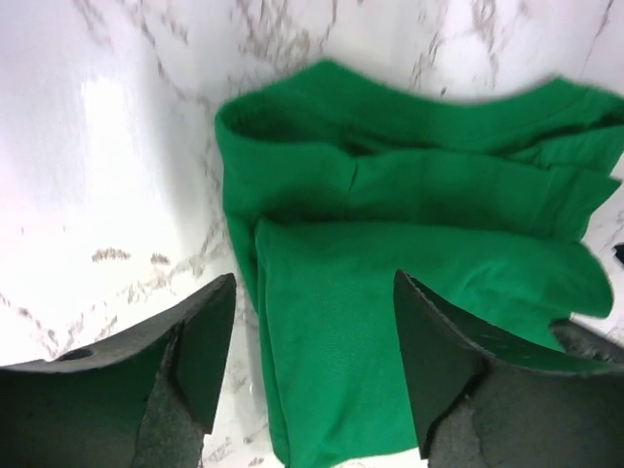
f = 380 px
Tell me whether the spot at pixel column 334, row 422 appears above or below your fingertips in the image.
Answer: Below.
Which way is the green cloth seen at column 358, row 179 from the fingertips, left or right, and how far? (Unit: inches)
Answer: Right: 0.8 inches.
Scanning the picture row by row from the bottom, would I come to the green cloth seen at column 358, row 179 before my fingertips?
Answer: No.
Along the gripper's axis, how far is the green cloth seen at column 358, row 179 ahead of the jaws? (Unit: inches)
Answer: 1.6 inches.
